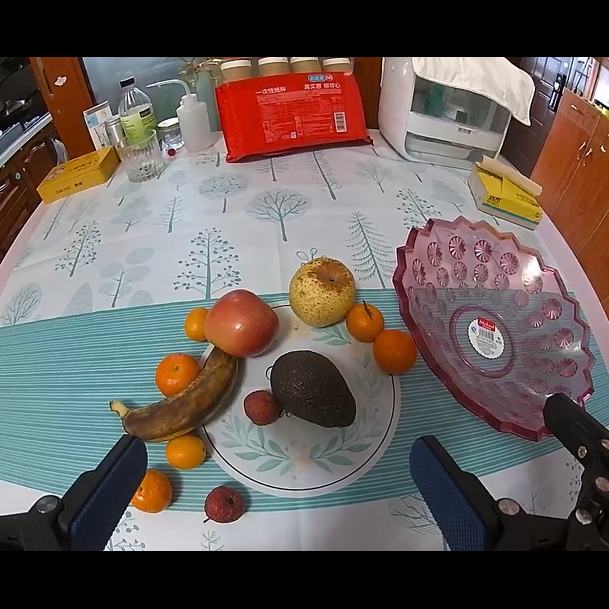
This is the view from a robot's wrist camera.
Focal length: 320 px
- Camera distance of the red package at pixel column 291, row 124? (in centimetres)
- 51.5 cm
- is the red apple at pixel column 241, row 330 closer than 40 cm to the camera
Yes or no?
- Yes
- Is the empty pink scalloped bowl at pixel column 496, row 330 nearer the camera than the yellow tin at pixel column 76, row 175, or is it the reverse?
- The empty pink scalloped bowl
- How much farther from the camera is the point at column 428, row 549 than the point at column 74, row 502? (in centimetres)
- 14.9 cm
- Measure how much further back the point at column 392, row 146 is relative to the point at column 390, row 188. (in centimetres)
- 11.0 cm
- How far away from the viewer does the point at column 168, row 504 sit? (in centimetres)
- 22.0 cm
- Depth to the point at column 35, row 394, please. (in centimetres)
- 26.8 cm
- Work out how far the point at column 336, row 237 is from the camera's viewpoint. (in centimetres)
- 42.3 cm
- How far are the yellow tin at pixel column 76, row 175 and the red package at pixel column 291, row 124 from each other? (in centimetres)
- 45.4 cm
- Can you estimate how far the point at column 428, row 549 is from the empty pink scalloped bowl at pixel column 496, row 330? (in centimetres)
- 26.4 cm
